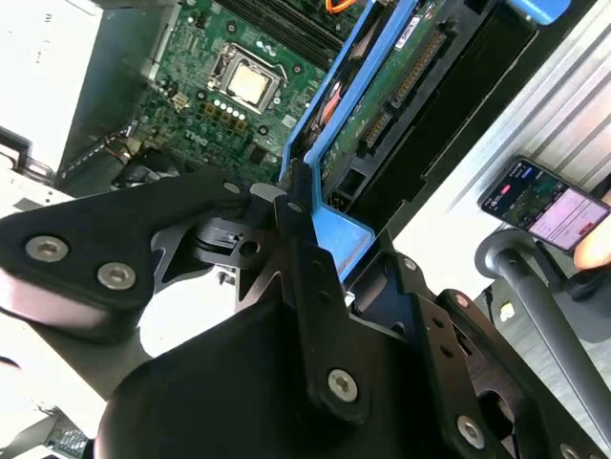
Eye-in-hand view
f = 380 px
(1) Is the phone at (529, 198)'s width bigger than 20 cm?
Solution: no
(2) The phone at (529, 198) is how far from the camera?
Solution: approx. 46.6 cm
